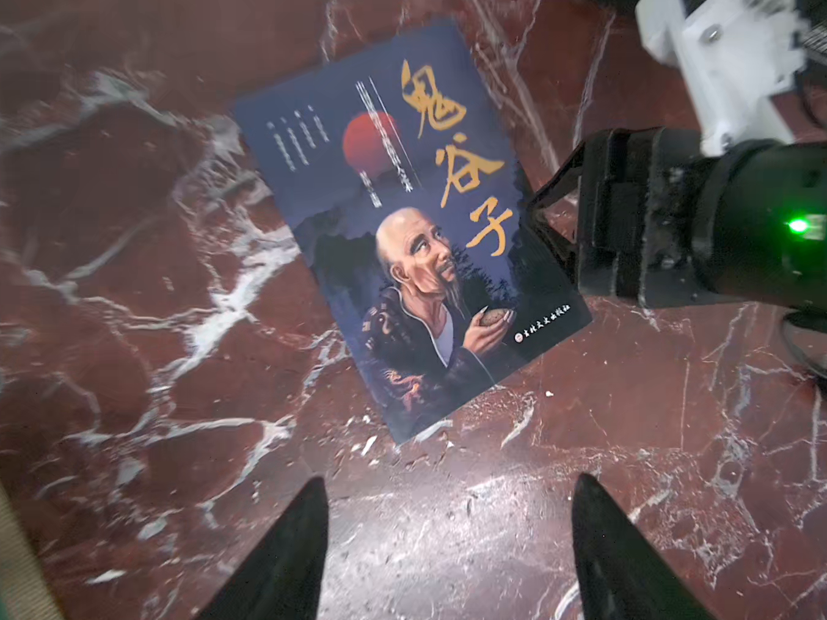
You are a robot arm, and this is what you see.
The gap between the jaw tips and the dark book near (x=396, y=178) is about 18.9 cm.
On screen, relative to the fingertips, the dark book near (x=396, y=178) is higher.
